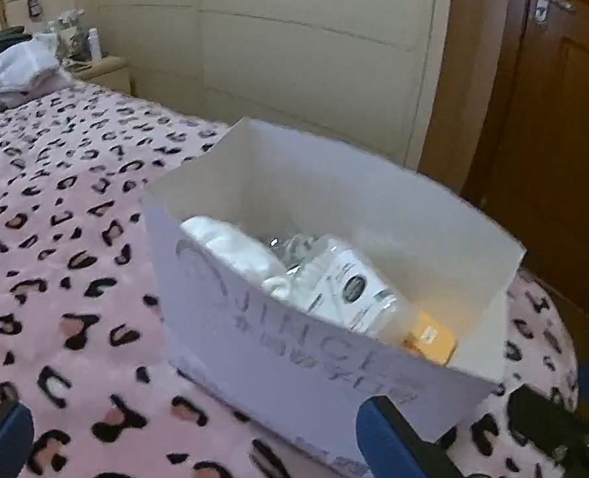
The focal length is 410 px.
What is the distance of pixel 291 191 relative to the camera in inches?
11.37

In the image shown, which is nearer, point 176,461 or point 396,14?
point 176,461

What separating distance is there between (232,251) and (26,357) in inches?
8.34

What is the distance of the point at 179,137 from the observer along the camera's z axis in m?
0.612

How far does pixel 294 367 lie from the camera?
19.5 centimetres

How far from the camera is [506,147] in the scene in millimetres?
1251

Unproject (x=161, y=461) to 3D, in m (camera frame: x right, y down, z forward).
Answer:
(-0.087, 0.155, 0.240)

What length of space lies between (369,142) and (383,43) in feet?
0.941

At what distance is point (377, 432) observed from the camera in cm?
10.1

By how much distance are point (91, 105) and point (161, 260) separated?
702 mm

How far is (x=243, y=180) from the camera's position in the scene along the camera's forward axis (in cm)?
29.0

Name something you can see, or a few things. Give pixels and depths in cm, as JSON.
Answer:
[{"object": "white cardboard box", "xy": [307, 373], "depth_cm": 19.5}, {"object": "white cloth", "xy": [241, 248], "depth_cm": 21.3}, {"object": "orange packet", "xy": [429, 340], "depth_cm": 26.2}, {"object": "label", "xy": [353, 294], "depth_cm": 24.3}]

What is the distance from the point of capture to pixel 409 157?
3.467ft

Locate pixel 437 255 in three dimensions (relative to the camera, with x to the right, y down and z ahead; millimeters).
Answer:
(95, 8, 256)

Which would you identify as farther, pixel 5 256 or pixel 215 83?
pixel 215 83

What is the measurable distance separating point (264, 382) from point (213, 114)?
136.4 cm

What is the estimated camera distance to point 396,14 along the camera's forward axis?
87.8 cm
